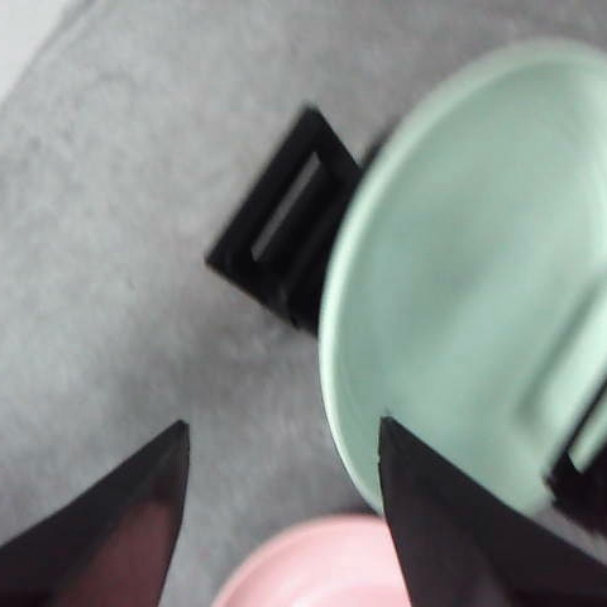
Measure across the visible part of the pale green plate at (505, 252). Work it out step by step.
True span ≈ 18.9 cm
Edge pixels: (369, 502), (606, 57)
Span in pixels = √((606 − 369)² + (502 − 57)²) = 504 px
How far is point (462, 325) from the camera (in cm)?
24.4
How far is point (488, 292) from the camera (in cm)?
24.7
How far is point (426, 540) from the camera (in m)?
0.090
